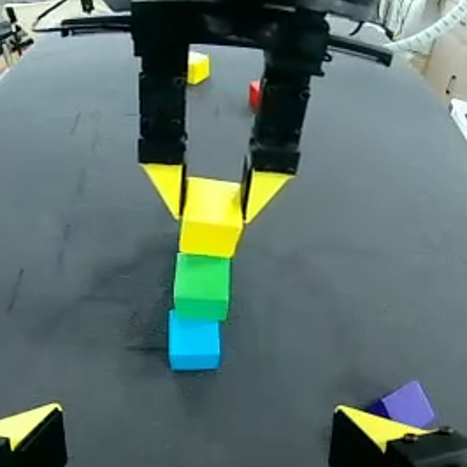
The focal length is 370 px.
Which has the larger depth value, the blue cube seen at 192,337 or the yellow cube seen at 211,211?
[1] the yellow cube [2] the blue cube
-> 2
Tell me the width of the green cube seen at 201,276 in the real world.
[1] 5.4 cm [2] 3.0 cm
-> 2
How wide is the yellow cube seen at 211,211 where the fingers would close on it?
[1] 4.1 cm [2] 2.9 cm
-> 2
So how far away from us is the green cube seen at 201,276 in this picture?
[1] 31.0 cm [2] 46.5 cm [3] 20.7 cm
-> 3
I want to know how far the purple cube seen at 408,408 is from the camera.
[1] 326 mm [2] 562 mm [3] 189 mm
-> 3
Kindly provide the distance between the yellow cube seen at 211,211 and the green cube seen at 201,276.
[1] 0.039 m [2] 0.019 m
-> 1
